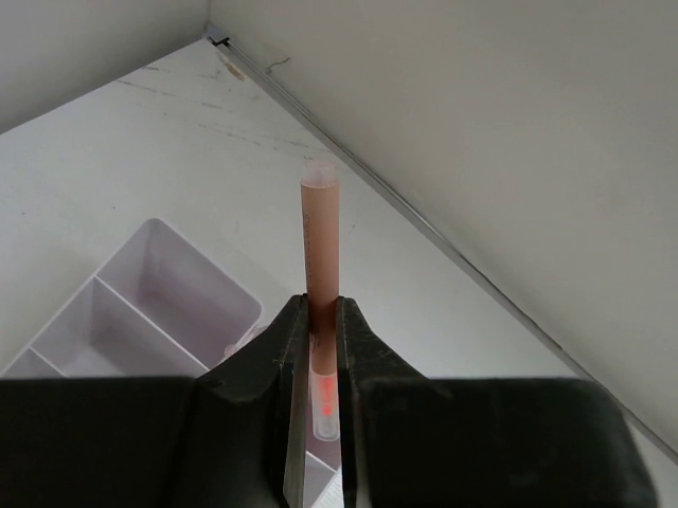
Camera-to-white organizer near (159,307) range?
Approx. 35.9 cm

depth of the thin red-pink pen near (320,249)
Approx. 12.5 cm

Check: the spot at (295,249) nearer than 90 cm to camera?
Yes

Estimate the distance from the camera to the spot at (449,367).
Approx. 45.7 cm

